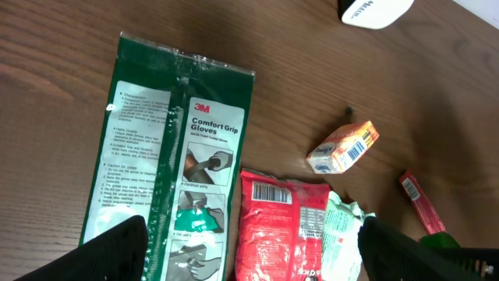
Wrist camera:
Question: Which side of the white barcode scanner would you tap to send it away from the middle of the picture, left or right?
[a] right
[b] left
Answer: [b]

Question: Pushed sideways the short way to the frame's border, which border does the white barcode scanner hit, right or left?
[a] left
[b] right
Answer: [b]

